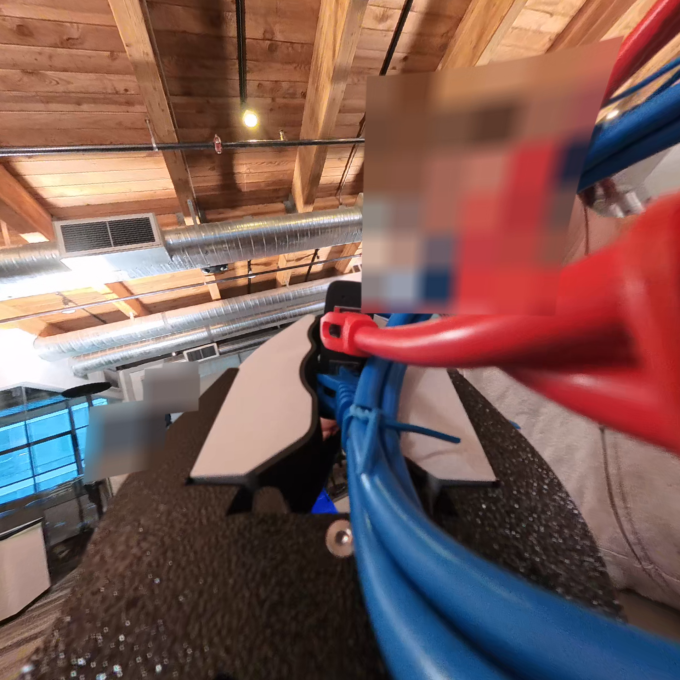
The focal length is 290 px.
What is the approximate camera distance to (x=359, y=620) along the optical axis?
0.134ft

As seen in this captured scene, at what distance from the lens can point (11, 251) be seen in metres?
2.137

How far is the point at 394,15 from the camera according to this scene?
7.107 feet

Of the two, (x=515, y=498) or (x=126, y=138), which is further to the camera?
(x=126, y=138)

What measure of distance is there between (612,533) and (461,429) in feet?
0.961

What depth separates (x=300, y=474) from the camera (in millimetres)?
72

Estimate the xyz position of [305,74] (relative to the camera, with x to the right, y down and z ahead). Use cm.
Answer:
(-28.5, -217.1, 233.0)

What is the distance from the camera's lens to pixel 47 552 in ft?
10.802

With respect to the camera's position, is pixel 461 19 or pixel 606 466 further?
pixel 461 19

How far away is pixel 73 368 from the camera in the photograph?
4.612 meters

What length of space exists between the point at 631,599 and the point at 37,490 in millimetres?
6469

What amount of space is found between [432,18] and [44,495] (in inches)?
261.35

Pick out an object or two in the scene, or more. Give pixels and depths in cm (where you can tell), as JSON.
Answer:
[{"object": "red cable", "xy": [478, 338]}, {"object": "small black box", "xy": [340, 294], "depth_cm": 14.0}, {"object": "red plug", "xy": [340, 331]}]

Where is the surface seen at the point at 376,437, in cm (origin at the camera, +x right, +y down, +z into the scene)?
(0.8, 2.2, 6.4)

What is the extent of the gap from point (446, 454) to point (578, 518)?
1.02 inches

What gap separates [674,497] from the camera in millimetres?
200

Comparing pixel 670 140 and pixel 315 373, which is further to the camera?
pixel 315 373

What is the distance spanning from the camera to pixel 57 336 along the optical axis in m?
4.016
